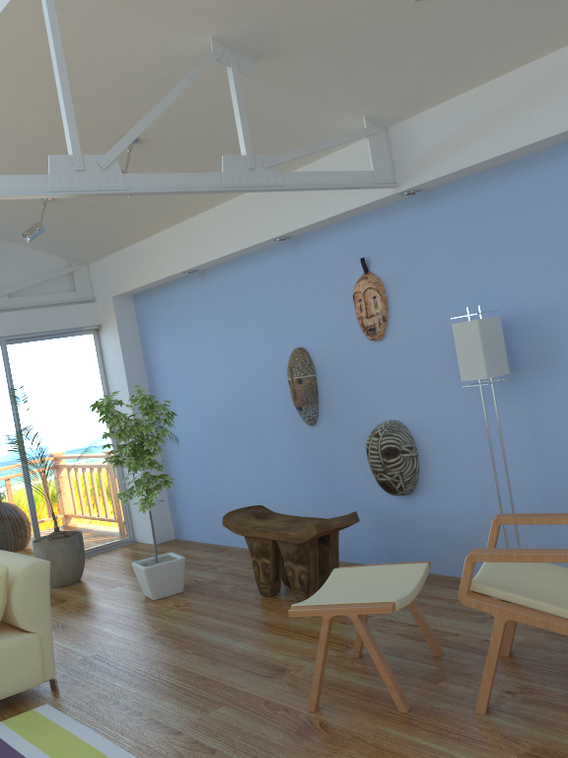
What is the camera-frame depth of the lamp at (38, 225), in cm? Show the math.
Opposite edges: (51, 199), (26, 242)
Real span parallel to the image plane ≈ 36.0 cm
Span in the image = √((51 - 26)² + (242 - 199)²) = 50 px
Focal length ≈ 870 px
Distance = focal length · real span / span in the image = 870 · 36.0 / 50 = 626.4 cm
